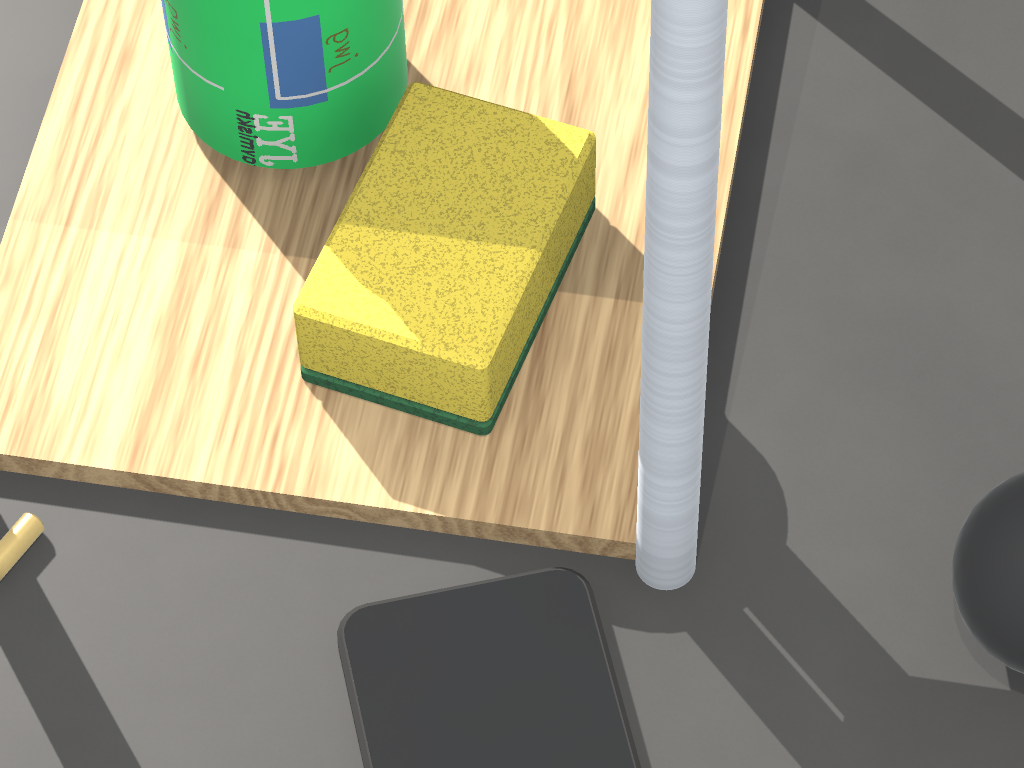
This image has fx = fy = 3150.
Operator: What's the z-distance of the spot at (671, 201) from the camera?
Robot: ~72.5 centimetres
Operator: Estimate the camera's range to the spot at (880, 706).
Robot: ~84.3 centimetres
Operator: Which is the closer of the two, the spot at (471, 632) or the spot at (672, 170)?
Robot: the spot at (672, 170)
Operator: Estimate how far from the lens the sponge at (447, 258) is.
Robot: ~87.7 centimetres
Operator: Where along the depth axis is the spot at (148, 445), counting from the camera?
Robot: ~88.5 centimetres
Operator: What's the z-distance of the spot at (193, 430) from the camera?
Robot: ~88.8 centimetres
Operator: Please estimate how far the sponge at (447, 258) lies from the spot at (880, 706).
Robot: ~17.2 centimetres
